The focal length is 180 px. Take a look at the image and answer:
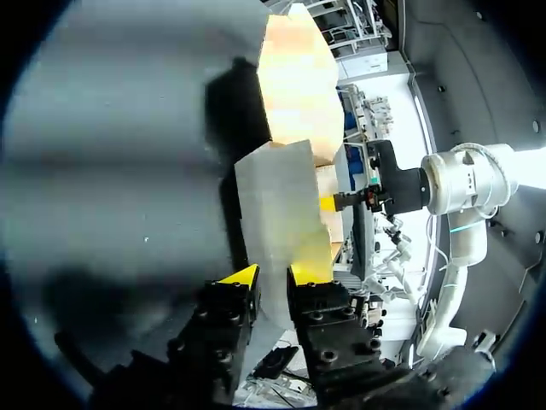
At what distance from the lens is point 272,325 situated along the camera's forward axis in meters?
0.174

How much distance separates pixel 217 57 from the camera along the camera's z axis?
0.451ft

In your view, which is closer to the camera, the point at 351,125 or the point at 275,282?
the point at 275,282

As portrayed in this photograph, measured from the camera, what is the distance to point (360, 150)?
3.907 m

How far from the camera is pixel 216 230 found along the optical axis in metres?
0.129

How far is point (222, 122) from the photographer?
0.143m

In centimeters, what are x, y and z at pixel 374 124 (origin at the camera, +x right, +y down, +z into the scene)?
(269.1, -205.7, 402.9)

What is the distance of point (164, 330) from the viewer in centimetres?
7.7

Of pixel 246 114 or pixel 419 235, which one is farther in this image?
pixel 419 235

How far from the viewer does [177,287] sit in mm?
94

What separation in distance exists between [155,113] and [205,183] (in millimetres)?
63

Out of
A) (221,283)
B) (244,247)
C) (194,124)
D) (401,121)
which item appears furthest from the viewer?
(401,121)

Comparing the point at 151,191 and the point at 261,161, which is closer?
the point at 151,191

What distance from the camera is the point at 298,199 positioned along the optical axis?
109 millimetres

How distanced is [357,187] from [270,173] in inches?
181.92

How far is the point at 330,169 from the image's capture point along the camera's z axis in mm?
286

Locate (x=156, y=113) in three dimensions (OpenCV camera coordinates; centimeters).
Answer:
(-7.8, -5.8, 9.1)

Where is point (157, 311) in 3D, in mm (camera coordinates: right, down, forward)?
(-72, 69, 78)

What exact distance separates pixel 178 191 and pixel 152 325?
0.090 meters

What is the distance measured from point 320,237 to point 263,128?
0.476 feet

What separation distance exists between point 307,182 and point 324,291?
0.062 m

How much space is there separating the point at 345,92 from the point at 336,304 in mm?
4996

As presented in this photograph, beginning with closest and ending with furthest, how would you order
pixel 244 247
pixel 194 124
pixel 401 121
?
1. pixel 194 124
2. pixel 244 247
3. pixel 401 121
